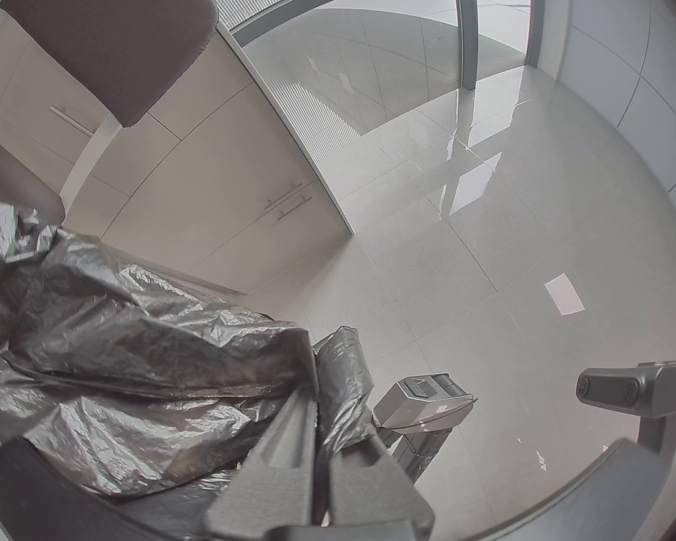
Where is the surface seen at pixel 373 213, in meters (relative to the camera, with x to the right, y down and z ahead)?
(0.180, -0.289, 1.085)

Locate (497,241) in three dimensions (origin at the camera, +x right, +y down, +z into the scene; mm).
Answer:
(712, -127, 862)

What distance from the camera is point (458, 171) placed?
1.01 metres

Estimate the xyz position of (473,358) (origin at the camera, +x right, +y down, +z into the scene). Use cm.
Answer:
(54.1, 34.6, 76.5)

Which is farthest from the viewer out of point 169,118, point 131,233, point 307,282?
point 307,282

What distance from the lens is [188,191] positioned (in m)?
0.51

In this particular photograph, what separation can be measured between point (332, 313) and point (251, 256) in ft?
1.46

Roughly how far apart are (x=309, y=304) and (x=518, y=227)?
1056 mm

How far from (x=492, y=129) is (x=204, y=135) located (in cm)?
146.6

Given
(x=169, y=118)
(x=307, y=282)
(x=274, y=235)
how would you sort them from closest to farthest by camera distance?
(x=169, y=118), (x=274, y=235), (x=307, y=282)

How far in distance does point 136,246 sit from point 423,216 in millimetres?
1185

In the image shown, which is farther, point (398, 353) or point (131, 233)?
point (398, 353)

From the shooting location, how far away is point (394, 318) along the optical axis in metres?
0.91

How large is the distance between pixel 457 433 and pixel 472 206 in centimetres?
98.8

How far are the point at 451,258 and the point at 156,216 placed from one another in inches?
43.98

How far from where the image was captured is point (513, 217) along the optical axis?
0.86 metres

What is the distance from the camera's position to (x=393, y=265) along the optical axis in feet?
3.21

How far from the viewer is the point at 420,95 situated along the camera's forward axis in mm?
1112

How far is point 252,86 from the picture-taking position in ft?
1.22

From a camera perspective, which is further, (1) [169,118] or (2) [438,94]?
(2) [438,94]

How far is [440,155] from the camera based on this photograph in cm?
106.6

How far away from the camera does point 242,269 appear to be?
3.151ft
